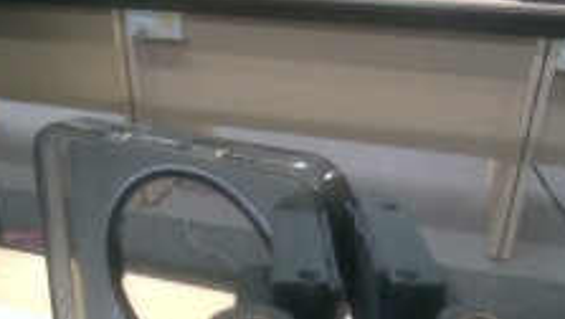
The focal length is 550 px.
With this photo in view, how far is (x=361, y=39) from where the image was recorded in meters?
1.530

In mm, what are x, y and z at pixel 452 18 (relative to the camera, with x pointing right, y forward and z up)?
(321, 1062, 265)

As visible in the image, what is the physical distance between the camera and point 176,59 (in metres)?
1.703

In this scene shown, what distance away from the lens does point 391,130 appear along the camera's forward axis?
162.6 cm

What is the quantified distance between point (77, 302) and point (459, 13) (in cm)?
101.6

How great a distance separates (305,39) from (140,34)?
1.663 ft

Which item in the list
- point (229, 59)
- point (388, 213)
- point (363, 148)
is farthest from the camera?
point (363, 148)

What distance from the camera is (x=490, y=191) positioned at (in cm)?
190.7

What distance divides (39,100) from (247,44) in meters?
0.797

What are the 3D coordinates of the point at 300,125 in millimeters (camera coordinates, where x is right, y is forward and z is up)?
(54, 1698, 102)

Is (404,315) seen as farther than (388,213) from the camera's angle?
No

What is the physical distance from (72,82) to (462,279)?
138.5 cm

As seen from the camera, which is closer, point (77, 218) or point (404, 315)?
point (404, 315)

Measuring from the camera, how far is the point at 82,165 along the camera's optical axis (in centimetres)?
16.4

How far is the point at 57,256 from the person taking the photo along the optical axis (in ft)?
0.570

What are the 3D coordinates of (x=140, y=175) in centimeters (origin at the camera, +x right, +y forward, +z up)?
(-4.1, 15.8, -0.5)

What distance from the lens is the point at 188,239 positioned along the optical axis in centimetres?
175.9

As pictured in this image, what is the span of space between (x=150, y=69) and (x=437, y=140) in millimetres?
900

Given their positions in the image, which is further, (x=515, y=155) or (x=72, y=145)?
(x=515, y=155)

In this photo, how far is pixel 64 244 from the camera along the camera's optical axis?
0.565ft

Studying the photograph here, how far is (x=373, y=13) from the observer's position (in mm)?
1113

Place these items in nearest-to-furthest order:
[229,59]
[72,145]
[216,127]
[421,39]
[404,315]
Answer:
[404,315]
[72,145]
[421,39]
[229,59]
[216,127]

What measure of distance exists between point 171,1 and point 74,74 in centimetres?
68.1
